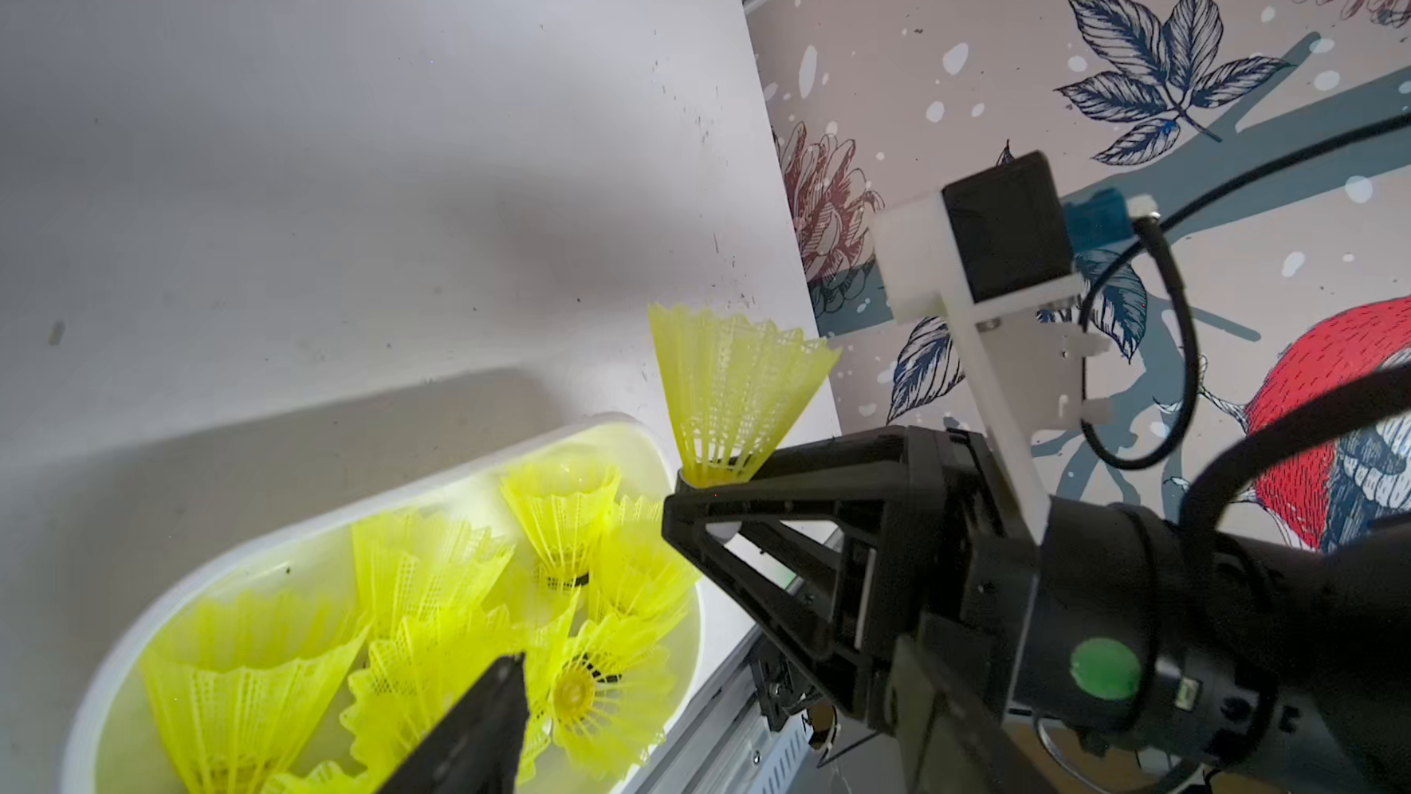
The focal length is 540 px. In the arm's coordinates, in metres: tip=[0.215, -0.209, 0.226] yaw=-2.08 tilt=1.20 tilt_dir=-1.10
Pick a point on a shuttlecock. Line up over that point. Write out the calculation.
Shuttlecock: at (291, 641)
Where the gripper would land: (332, 651)
Offset right in the image ≈ 0.006 m, ignoring height (the point only appears left of the landing spot because of the viewpoint)
Offset up in the image ≈ 0.002 m
Image right, in the arm's axes = (cos(yaw), sin(yaw)) = (cos(-2.08), sin(-2.08)) = (-0.487, -0.873)
Image up, in the arm's axes = (-sin(yaw), cos(yaw)) = (0.873, -0.487)
Move = offset right × image right + offset up × image up = 0.006 × (-0.487, -0.873) + 0.002 × (0.873, -0.487) = (-0.001, -0.006) m
Goal = tip + move = (0.215, -0.209) + (-0.001, -0.006) = (0.214, -0.215) m
Distance to move = √((-0.001)² + (-0.006)²) = 0.006 m
Lined up already (within 0.02 m)? 0.006 < 0.02, so yes
